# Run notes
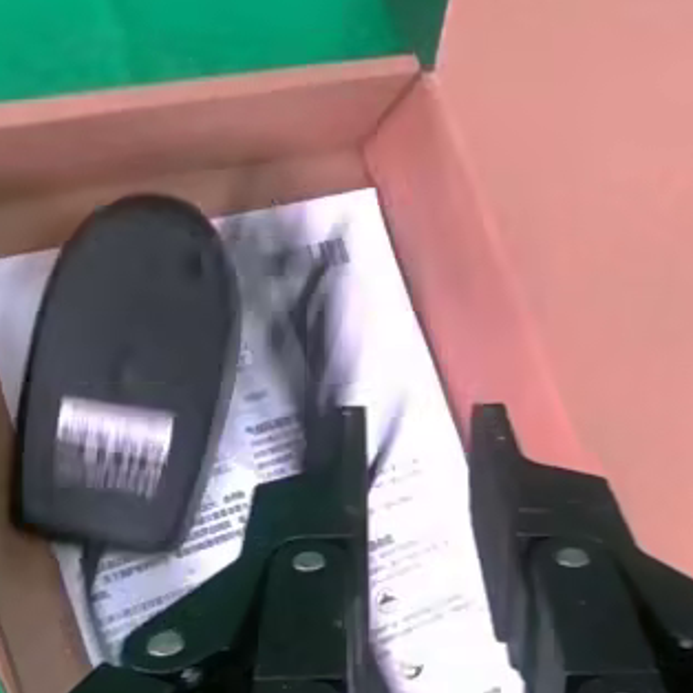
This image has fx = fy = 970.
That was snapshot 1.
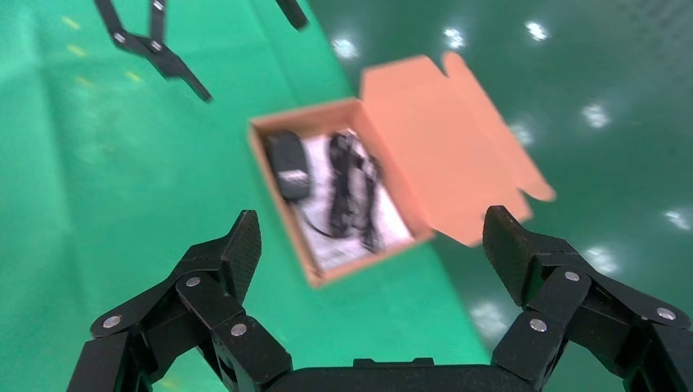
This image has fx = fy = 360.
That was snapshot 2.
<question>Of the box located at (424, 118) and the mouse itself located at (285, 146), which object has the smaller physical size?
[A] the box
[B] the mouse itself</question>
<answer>[B] the mouse itself</answer>
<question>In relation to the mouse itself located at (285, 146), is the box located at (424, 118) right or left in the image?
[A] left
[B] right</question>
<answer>[B] right</answer>
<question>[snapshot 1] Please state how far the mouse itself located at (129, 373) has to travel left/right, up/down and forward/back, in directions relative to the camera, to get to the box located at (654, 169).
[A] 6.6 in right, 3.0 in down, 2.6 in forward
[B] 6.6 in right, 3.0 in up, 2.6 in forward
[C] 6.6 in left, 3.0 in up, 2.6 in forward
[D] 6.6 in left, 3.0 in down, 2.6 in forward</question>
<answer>[B] 6.6 in right, 3.0 in up, 2.6 in forward</answer>
